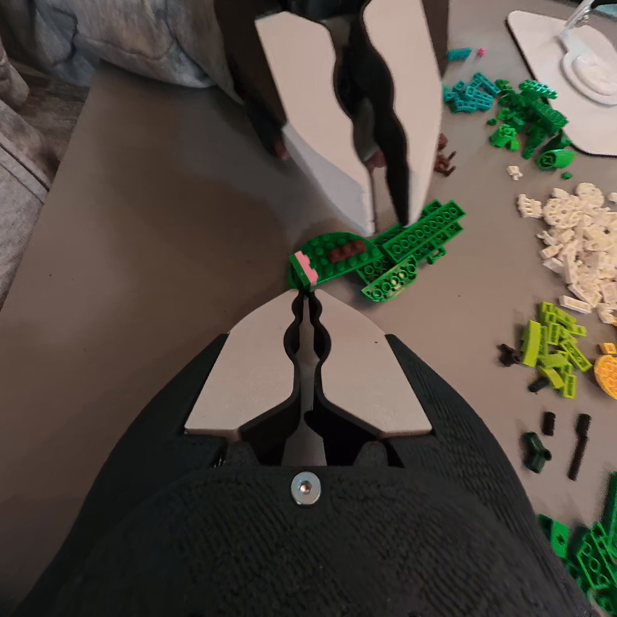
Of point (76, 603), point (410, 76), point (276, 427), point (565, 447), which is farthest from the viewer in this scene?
point (565, 447)

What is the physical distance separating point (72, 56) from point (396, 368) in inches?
14.99

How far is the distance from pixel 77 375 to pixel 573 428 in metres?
0.31

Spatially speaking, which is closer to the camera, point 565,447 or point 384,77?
point 384,77

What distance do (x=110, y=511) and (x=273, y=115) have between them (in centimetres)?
12.8

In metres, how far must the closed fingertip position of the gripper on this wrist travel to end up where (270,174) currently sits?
0.11

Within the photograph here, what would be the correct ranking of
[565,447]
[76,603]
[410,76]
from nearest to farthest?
[76,603]
[410,76]
[565,447]

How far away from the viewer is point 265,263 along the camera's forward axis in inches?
6.70

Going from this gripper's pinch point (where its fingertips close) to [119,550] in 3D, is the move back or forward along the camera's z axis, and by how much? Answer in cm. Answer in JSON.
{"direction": "back", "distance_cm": 10.2}

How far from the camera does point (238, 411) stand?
0.07 metres

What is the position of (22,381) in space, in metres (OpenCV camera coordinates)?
(-0.141, 0.036, 0.127)

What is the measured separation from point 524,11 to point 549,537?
0.57 m

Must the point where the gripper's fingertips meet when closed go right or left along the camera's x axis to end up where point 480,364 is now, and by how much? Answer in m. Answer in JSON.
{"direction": "right", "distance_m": 0.120}

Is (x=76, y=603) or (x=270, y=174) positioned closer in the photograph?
(x=76, y=603)

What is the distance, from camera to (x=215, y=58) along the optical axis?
17.5cm

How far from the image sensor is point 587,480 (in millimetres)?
169

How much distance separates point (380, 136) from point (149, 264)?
0.14 m

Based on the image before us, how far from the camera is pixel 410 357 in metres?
0.09

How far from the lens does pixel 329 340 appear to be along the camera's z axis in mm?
93

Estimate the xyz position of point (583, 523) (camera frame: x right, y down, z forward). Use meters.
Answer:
(0.169, 0.133, 0.160)

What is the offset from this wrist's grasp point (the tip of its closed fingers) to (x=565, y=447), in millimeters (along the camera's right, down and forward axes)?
(172, 101, 28)

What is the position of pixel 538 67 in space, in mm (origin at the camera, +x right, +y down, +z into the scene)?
(265, -277, 298)

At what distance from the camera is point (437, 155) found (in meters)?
0.23

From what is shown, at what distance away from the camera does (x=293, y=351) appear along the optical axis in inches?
4.15

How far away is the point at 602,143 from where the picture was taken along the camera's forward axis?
27.9cm

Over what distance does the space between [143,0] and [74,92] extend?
0.373 ft

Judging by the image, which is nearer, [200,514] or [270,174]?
[200,514]
